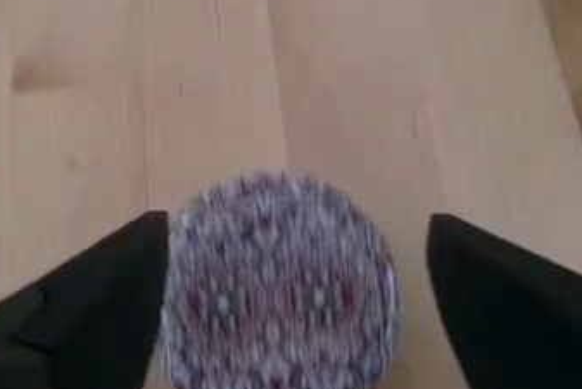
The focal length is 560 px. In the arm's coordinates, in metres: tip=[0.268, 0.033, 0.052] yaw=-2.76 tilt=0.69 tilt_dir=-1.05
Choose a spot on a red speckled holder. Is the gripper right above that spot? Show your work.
Red speckled holder: at (280, 301)
Where the gripper would land: (308, 251)
Offset right in the image ≈ -0.006 m
Offset up in the image ≈ -0.010 m
Image right, in the arm's axes = (cos(yaw), sin(yaw)) = (cos(-2.76), sin(-2.76)) = (-0.928, -0.372)
Image up, in the arm's axes = (-sin(yaw), cos(yaw)) = (0.372, -0.928)
Move = offset right · image right + offset up · image up = -0.006 · (-0.928, -0.372) + (-0.010) · (0.372, -0.928) = (0.002, 0.012) m
Target = tip + move = (0.268, 0.033) + (0.002, 0.012) = (0.270, 0.045) m
Distance to move = √(0.002² + 0.012²) = 0.012 m
Lined up (within 0.02 m)? 0.012 < 0.02, so yes
